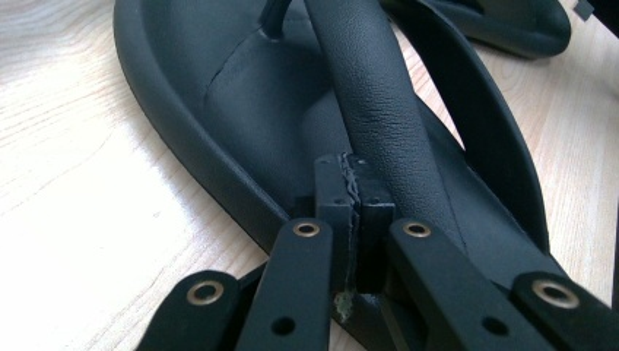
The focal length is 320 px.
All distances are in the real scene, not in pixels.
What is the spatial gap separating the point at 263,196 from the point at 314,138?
0.160ft

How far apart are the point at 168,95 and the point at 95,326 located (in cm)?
7.5

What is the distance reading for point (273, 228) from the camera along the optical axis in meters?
0.10

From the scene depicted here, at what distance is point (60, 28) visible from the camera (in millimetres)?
129

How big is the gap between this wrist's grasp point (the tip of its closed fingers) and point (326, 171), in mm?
25

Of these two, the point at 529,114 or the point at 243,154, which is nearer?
the point at 243,154

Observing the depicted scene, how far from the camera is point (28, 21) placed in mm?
125

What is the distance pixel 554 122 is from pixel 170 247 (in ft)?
0.93

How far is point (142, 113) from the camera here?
0.13 meters

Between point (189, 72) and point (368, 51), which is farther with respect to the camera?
point (189, 72)

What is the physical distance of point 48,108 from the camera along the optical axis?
11.6 centimetres

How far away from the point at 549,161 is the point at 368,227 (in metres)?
0.21

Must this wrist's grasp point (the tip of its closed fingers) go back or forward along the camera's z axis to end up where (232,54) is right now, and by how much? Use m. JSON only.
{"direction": "forward", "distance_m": 0.027}

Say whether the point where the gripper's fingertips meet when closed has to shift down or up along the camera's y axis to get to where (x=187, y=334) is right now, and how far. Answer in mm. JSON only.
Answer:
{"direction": "down", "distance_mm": 17}

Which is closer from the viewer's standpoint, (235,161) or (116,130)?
(235,161)

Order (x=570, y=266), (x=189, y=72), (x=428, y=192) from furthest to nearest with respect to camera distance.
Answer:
(x=570, y=266) → (x=189, y=72) → (x=428, y=192)

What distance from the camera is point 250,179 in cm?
9.7

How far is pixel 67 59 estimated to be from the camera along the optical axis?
0.411 feet

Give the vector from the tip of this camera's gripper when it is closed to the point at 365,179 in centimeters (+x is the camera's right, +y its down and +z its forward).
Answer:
(0.6, -0.6, -2.8)

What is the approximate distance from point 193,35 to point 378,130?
0.09 metres

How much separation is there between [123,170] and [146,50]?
1.74 inches

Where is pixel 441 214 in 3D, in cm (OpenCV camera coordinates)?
(3.7, 1.1, 8.8)

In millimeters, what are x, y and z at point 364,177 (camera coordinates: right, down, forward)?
(15, 1, 87)

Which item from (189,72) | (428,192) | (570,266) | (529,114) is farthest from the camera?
(529,114)

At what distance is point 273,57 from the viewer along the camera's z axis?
150 millimetres

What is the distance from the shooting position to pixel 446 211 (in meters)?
0.09

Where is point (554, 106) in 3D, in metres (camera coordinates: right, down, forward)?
(0.199, -0.057, 0.256)
